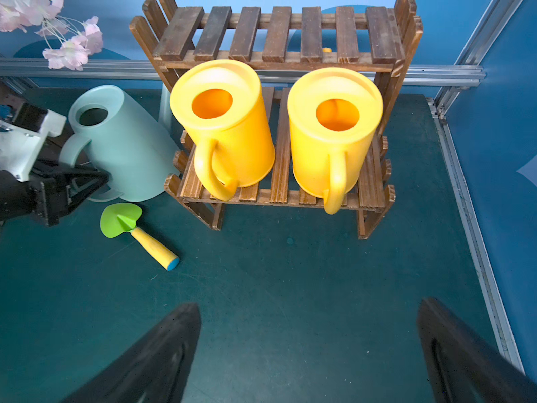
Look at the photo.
Operator: If the camera panned left, would the dark wooden shelf rack at (394, 26)'s distance from the centre of the view grow?
a: yes
b: no
Robot: a
Operator: For the shortest reach from an image edge to the dark wooden shelf rack at (394, 26), should the arm enter from the right or left edge?
a: right
b: left
Robot: a
